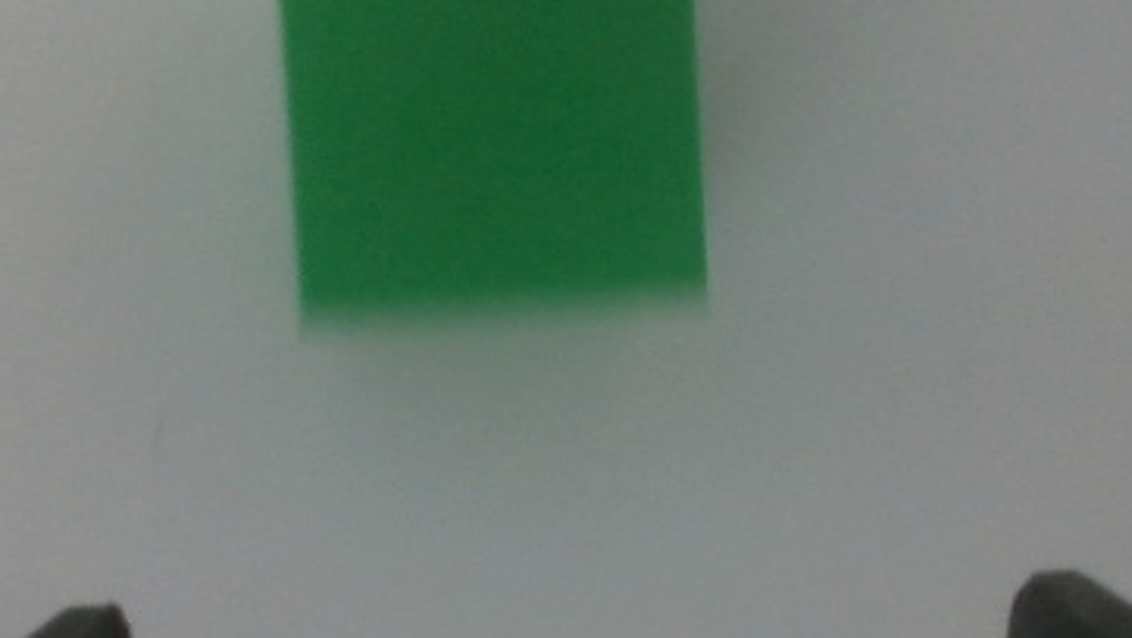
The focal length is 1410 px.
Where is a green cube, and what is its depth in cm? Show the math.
Location: (492, 92)
Edge pixels: (286, 105), (695, 83)
Apparent span = √((695 − 286)² + (105 − 83)²) = 410 px
Physical span ≈ 4.9 cm
Distance = focal length × physical span ÷ apparent span = 1410 × 4.9 ÷ 410 = 16.9 cm
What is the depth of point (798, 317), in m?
0.227
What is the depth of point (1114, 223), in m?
0.231
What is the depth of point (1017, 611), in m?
0.114
